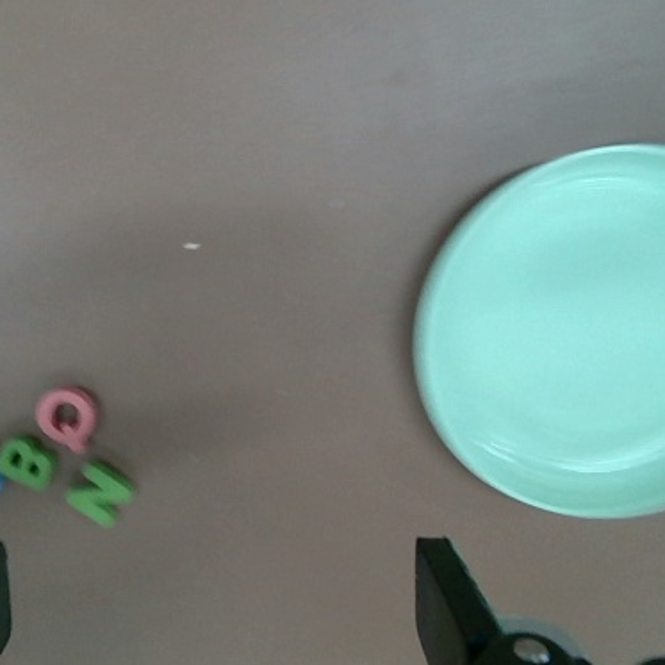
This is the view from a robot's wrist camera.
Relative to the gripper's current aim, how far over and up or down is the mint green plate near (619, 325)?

right 20.9 cm, then up 2.2 cm

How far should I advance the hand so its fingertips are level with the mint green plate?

21.1 cm

